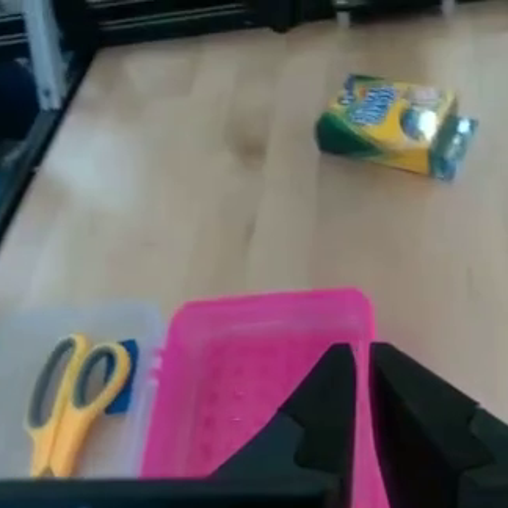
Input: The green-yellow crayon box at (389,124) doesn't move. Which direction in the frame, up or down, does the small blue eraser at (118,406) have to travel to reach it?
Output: up
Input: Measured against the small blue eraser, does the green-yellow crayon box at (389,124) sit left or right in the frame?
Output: right
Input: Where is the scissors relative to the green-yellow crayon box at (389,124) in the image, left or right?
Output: left
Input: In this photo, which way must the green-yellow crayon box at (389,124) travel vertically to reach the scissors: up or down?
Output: down
